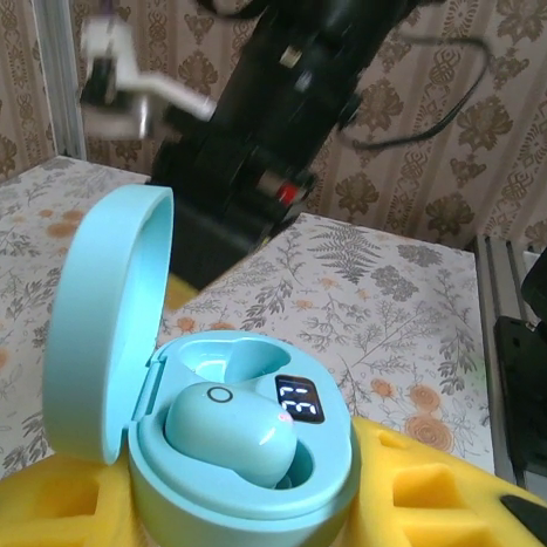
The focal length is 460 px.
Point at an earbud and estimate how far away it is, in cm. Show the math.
Pixel: (233, 428)
Opposite edges: (172, 404), (294, 455)
Size in the image = √((294 - 172)² + (455 - 404)²) = 132 px
Actual size ≈ 2.0 cm
Depth = focal length × actual size / size in the image = 460 × 2.0 / 132 = 7.0 cm
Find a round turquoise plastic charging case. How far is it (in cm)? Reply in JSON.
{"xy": [197, 508], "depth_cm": 6.1}
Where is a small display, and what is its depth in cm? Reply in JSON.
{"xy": [295, 392], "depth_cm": 8.8}
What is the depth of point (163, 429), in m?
0.07
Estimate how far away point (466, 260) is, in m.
0.62
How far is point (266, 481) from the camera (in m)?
0.07
